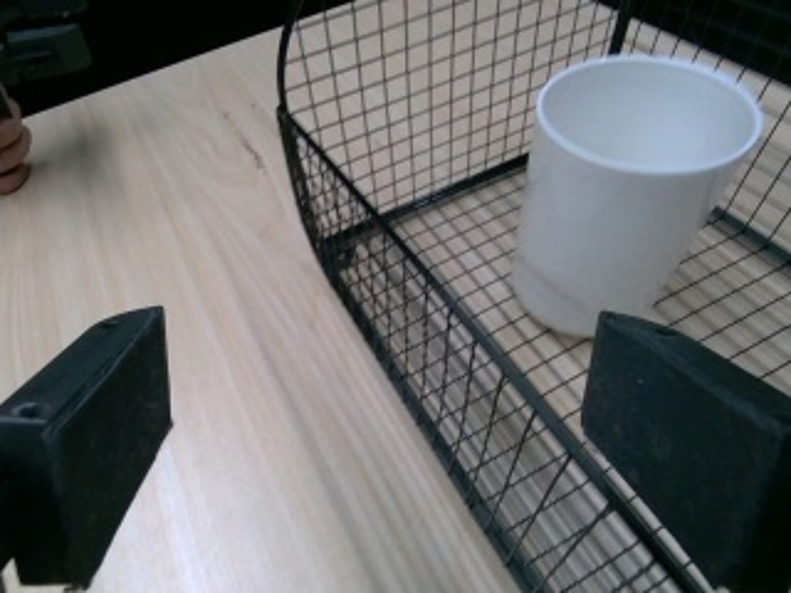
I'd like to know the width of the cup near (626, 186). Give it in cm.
approx. 6.8 centimetres
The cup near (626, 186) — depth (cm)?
approx. 17.6 centimetres
